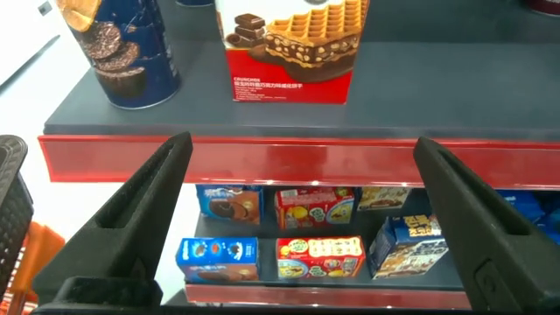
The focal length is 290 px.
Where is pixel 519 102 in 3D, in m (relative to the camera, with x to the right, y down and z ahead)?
(0.203, -0.049, 0.240)

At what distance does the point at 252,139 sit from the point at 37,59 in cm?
262.3

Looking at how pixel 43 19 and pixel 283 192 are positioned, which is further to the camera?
pixel 43 19

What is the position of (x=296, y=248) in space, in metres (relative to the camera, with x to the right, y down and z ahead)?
(0.028, 0.152, 0.495)

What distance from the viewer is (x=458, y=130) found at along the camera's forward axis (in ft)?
0.729

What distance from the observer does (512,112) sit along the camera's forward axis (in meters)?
0.233

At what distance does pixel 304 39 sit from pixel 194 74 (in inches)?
4.83

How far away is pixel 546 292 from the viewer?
0.064 metres

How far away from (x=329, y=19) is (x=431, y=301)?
55.7 cm

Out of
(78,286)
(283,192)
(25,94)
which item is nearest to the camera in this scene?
(78,286)

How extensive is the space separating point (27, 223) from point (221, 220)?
34.5 centimetres

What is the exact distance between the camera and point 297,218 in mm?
579

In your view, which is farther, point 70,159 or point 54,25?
point 54,25

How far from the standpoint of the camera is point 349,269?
1.682 feet

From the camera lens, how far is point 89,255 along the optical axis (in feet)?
0.228

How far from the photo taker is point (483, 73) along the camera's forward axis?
0.881 feet

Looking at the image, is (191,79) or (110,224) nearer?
(110,224)

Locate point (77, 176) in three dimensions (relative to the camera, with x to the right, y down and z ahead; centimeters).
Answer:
(-17.1, 1.3, 24.1)

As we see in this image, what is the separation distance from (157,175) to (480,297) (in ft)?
0.352

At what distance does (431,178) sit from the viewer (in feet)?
0.369

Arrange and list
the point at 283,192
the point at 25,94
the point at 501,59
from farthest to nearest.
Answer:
1. the point at 25,94
2. the point at 283,192
3. the point at 501,59

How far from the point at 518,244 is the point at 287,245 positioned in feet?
1.461

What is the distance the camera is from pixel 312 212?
56.9cm
